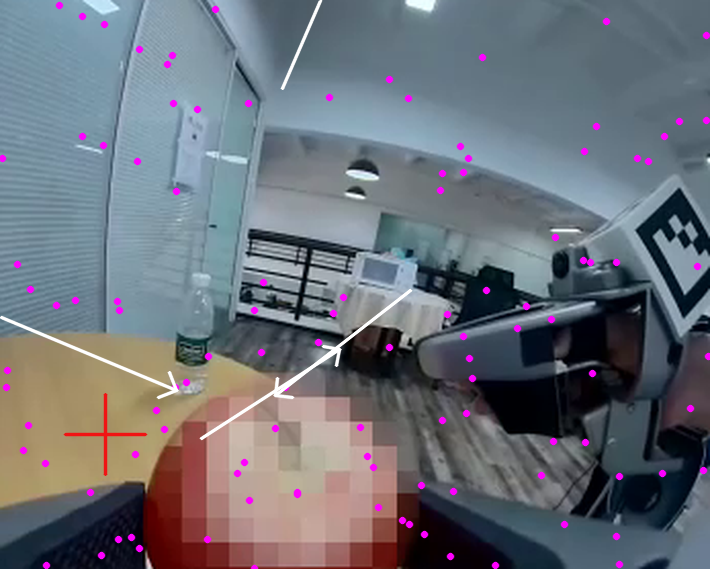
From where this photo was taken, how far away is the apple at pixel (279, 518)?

5.2 centimetres.

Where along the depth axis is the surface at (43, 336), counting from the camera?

43.5 centimetres.

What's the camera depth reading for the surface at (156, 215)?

116.2 centimetres.

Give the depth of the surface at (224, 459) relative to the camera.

6.0 centimetres.

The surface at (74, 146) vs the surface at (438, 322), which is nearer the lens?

The surface at (74, 146).

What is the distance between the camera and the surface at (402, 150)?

237.5 centimetres.

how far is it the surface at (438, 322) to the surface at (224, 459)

174.8 centimetres.

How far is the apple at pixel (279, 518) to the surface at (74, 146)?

110.8 centimetres.

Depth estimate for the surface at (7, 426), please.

21.1 centimetres.

